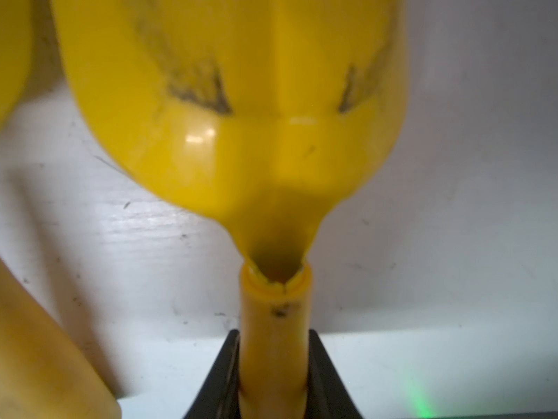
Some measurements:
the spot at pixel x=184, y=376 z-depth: 10.7cm.
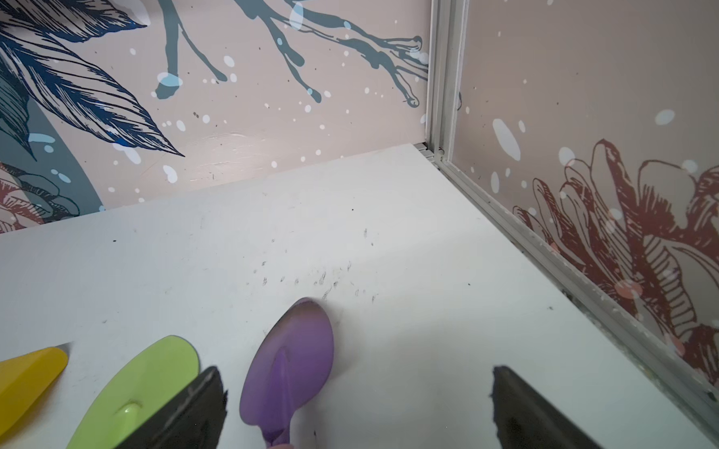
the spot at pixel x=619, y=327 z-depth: 27.8cm.
